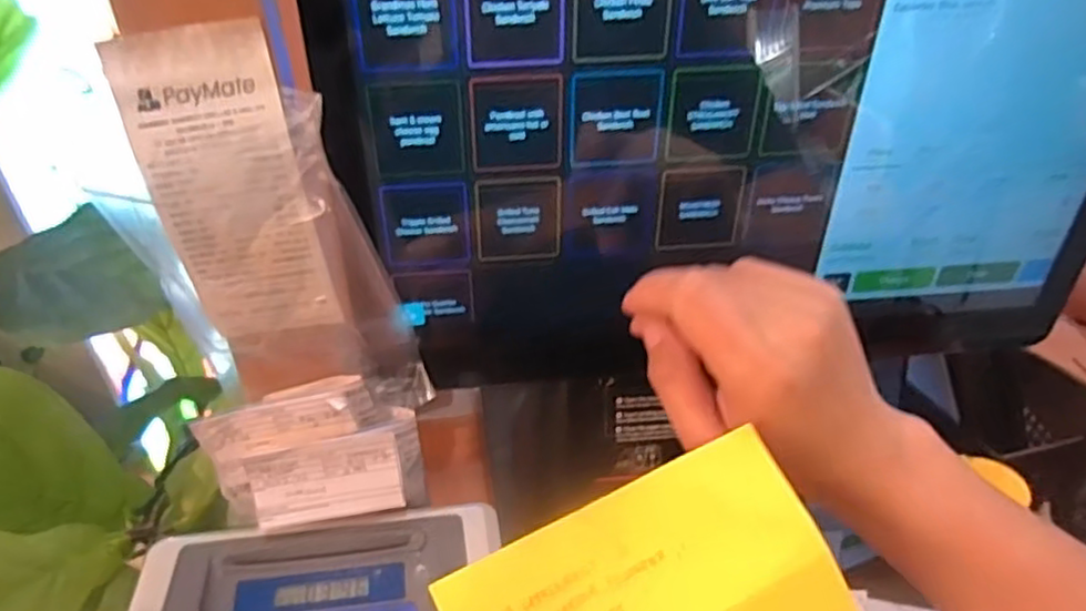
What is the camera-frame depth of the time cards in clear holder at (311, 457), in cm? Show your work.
Edges: (193, 433), (432, 393)
True size across the view ≈ 12.0 cm
Size in pixels = sqrt((432 - 193)^2 + (433 - 393)^2) = 242 px
Focal length ≈ 730 px
Distance = focal length * true size / size in pixels = 730 * 12.0 / 242 = 36.2 cm
